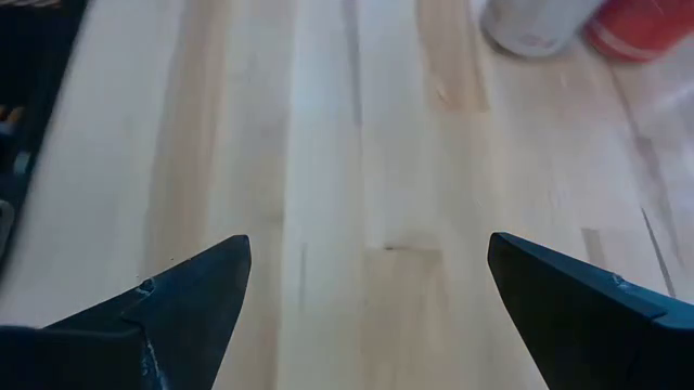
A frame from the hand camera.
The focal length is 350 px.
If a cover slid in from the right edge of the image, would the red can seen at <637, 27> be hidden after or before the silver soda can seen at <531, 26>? before
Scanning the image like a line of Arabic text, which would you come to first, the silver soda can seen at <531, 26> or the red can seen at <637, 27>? the red can
